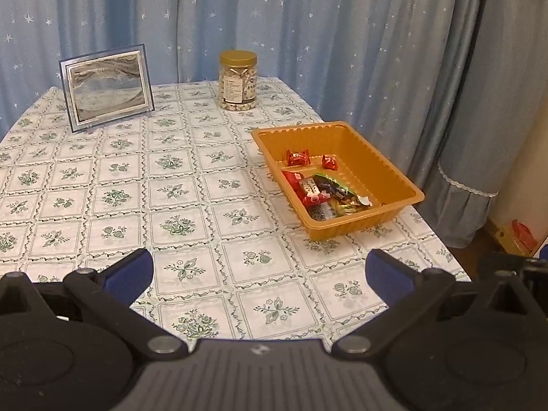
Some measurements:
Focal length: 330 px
<question>To crop this photo so the gold-lidded jar stays in but the red snack packet near (329,159) is cut off, which side should I trim from, right or left?</question>
<answer>Right</answer>
<question>Which of the gold-lidded jar or the red snack packet near (329,159) survives longer if the picture is cropped upward from its bottom?</question>
<answer>The gold-lidded jar</answer>
<question>Along the image's horizontal, which way should someone push the gold-lidded jar to move it toward the red snack packet near (329,159), right or left?</question>
<answer>Right</answer>
<question>If you swept your gaze across the photo from one side edge to the other, which edge, left or right, should you start from to reach the orange plastic tray near (366,169) as late as possible?</question>
<answer>Left</answer>
<question>Of right or left, which half of the picture lacks the part of the orange plastic tray near (366,169)?</question>
<answer>Left</answer>
